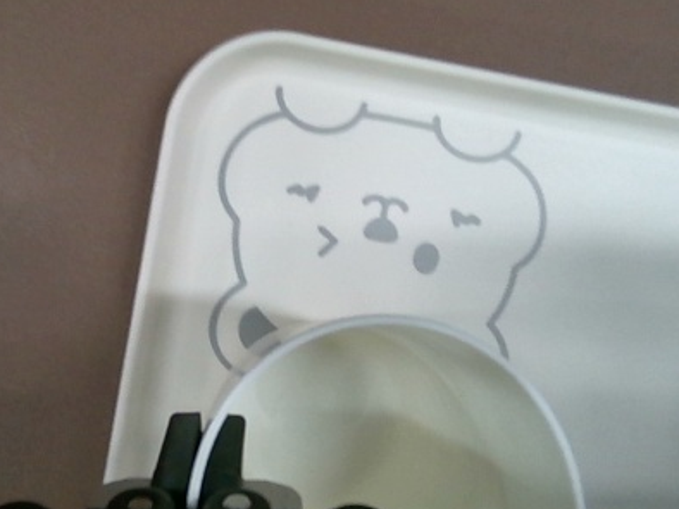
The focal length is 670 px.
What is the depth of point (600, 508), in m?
0.21
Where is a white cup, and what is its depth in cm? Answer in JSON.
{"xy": [392, 414], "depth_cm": 20.2}
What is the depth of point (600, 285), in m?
0.21
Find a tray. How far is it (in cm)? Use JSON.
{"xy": [607, 235], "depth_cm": 21.2}
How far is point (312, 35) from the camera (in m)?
0.21
